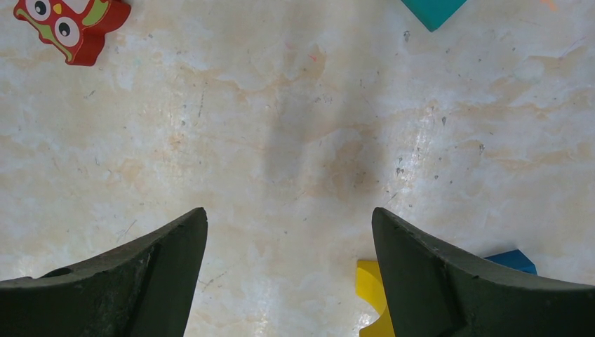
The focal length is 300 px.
At what distance from the camera does point (494, 129) appear? Report lengths in centimetres. Digits only.
18.6

How far would I have to move to get from point (252, 281) to point (11, 208) in a straight line? Report lengths in centimetres. Digits only.
22.3

What's farther from the viewpoint: point (326, 106) or point (11, 208)?
point (11, 208)

How much is the distance from point (326, 106) to point (108, 58)? Report lengths in centimetres. Digits only.
15.8

What depth does the camera see point (109, 190) at? Report lengths in centimetres. Digits only.
24.2

Estimate the distance between the camera and point (263, 27). Report lengths in centimetres. Digits only.
19.0

Looking at this photo, is point (252, 281) farther from the camera than point (108, 58)? Return a boolean.
True

Report the point-to-point distance between point (109, 190) and point (263, 27). Report lengths in centimetres. Digits only.
17.6

